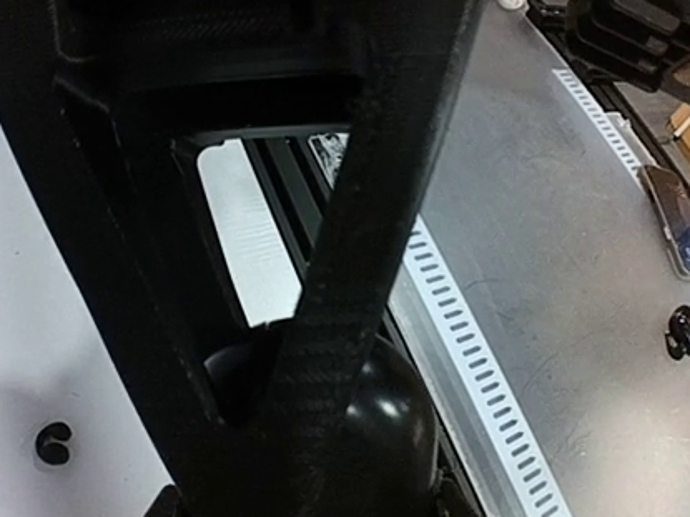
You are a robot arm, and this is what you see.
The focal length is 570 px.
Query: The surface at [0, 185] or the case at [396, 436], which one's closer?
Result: The case at [396, 436]
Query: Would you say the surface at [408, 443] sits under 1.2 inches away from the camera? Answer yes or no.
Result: No
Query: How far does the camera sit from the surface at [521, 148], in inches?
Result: 23.4 inches
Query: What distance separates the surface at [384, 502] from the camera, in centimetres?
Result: 7.5 centimetres
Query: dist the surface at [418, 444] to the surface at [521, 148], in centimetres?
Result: 56.5 centimetres
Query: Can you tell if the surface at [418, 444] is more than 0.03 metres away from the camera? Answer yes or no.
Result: Yes
